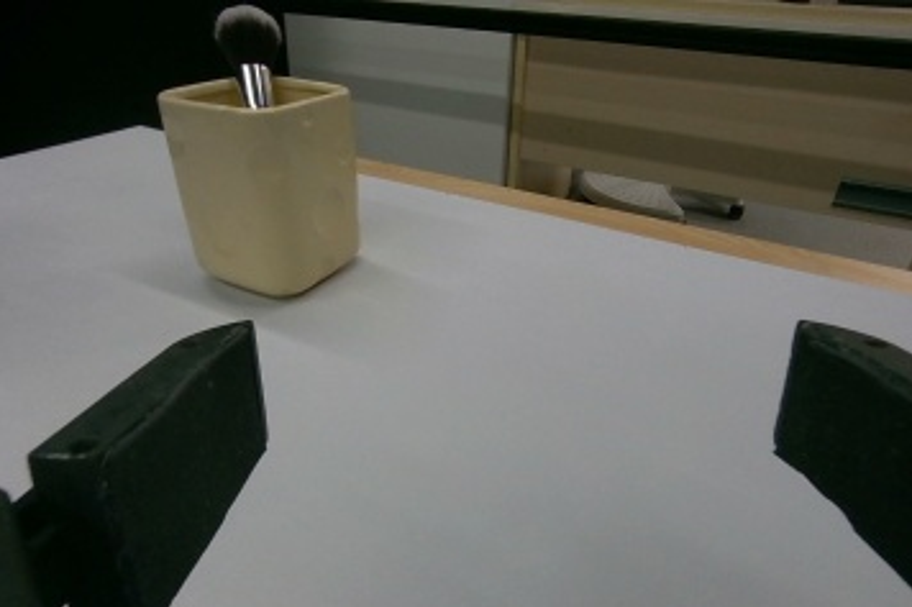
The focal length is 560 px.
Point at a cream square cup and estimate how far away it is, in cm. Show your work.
Pixel: (265, 172)
Edges: (255, 112), (276, 295)
Apparent size = √((276 − 255)² + (295 − 112)²) = 184 px
Actual size ≈ 10.1 cm
Depth = focal length × actual size / apparent size = 560 × 10.1 / 184 = 30.7 cm
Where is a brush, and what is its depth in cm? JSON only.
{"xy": [247, 29], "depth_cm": 31.9}
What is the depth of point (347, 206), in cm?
33.5
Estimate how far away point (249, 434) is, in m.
0.087
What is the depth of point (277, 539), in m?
0.193
